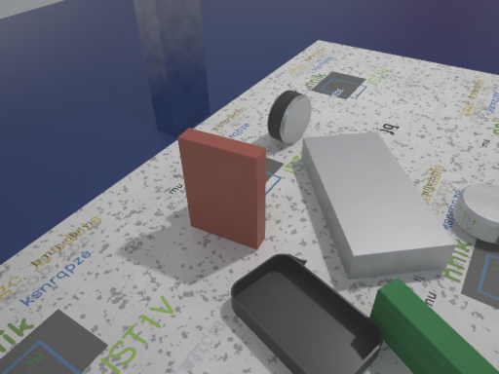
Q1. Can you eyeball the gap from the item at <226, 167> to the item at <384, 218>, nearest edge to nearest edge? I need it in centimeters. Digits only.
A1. 8.5

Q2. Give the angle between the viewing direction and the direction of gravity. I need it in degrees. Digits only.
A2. 51

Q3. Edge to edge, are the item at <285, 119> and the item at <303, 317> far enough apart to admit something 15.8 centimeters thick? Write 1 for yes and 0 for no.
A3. 1

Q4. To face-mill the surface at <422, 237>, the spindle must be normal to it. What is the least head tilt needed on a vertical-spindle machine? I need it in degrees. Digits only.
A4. 0

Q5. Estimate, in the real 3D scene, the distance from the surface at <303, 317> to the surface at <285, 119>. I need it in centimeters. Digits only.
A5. 31.9

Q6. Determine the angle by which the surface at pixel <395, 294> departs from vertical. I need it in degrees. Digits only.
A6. 90

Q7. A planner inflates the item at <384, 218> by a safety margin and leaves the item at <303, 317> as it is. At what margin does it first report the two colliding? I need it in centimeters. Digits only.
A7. 3.7

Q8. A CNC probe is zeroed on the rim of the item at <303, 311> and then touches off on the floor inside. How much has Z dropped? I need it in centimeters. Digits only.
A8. 2.1

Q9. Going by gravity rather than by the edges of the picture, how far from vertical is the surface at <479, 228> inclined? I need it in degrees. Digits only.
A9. 0

